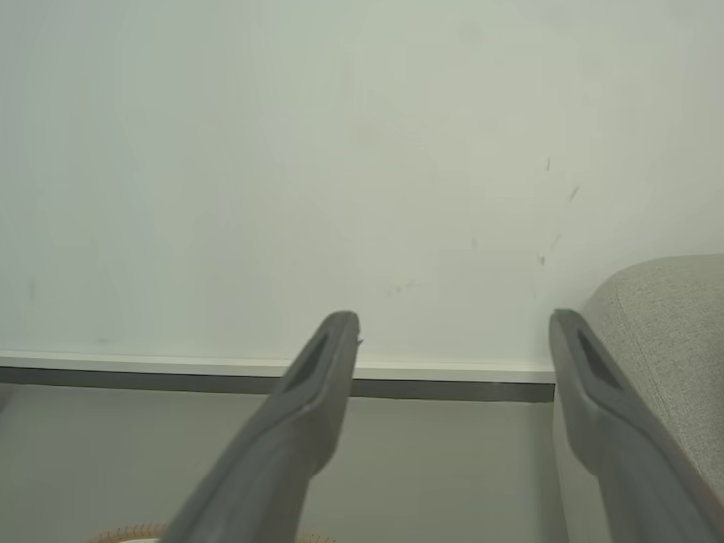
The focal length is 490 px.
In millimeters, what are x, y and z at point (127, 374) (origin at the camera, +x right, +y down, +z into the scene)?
(-371, 169, 870)

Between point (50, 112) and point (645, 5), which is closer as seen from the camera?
point (645, 5)

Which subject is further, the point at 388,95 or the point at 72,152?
the point at 72,152

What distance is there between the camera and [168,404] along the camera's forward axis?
844 millimetres

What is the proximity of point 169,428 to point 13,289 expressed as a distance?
1.023 feet

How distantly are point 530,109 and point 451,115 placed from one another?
0.087 metres

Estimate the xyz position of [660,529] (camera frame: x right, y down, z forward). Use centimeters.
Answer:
(3.8, 3.3, 5.3)

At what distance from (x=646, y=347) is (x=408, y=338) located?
396 millimetres

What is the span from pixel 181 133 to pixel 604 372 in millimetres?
640

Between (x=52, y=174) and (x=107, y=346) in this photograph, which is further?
(x=107, y=346)

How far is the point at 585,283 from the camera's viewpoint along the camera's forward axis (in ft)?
1.926

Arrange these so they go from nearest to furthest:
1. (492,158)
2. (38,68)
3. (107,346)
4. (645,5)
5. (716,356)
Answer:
(716,356) → (645,5) → (492,158) → (38,68) → (107,346)

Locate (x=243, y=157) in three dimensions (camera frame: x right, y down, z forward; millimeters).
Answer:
(-135, -136, 635)

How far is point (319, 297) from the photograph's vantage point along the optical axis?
706 mm

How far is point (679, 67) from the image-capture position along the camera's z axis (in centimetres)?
45.1

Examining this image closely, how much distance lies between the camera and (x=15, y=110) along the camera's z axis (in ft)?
2.255

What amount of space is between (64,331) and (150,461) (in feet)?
0.864

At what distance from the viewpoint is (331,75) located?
56.0 centimetres

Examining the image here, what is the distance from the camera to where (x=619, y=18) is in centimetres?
45.1

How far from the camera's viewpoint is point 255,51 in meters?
0.571

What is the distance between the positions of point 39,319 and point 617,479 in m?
0.957

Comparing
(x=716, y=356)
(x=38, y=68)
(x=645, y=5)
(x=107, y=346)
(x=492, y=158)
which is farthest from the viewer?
(x=107, y=346)

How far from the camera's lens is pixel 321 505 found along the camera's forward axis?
0.627m
